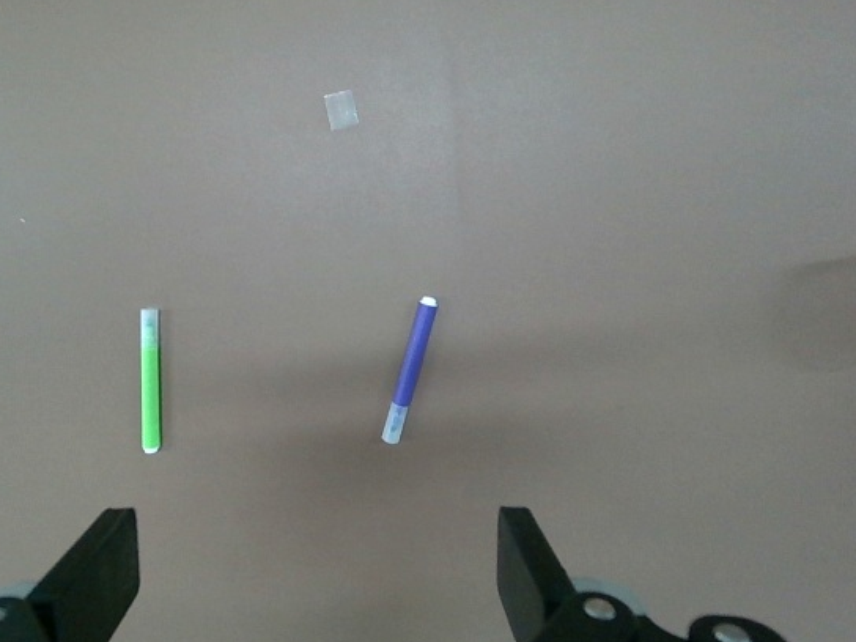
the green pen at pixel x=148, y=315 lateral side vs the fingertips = left
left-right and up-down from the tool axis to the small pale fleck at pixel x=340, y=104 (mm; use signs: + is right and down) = (-4, -188)
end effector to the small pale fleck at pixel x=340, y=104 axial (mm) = 365
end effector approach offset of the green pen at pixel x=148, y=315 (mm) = 378
